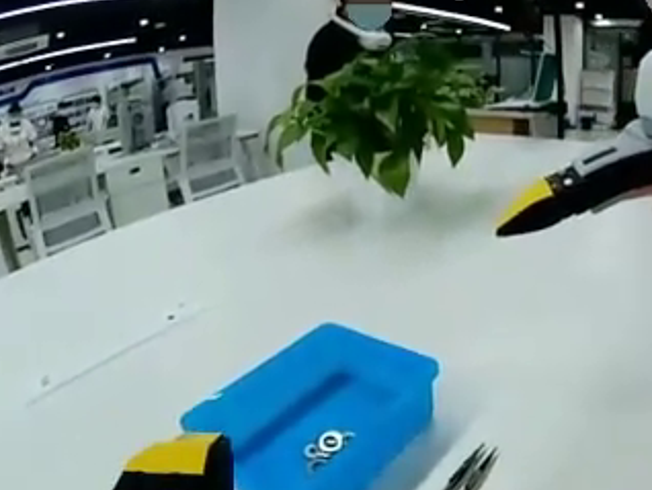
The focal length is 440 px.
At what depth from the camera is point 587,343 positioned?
1.183 feet

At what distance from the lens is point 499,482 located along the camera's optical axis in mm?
243

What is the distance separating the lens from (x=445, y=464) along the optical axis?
27.1 centimetres

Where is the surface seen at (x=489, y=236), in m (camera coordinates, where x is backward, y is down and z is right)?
(-0.664, -0.014, 0.262)

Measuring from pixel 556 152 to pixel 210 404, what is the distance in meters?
1.41

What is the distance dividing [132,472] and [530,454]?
273 mm

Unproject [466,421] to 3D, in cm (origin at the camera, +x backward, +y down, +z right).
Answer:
(-30.6, 13.9, 10.3)

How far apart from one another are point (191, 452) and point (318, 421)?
0.26 meters

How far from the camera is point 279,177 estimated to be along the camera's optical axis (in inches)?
52.76

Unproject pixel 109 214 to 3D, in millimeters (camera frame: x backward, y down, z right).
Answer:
(-2418, -180, -1352)

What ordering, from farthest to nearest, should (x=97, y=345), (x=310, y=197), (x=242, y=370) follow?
(x=310, y=197) > (x=97, y=345) > (x=242, y=370)

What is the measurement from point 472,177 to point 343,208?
377 millimetres

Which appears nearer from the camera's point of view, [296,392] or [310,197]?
[296,392]

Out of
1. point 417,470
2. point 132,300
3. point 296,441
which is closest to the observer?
point 417,470

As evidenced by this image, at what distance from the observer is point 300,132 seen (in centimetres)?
74.6

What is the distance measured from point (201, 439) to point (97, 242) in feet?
3.29

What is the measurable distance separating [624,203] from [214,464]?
3.024 ft

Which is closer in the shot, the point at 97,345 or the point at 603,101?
the point at 97,345

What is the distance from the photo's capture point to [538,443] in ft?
0.87

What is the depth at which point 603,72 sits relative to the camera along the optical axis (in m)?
4.20

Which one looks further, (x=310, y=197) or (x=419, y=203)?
(x=310, y=197)

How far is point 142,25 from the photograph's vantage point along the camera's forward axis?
4941 mm

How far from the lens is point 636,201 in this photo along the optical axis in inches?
29.13
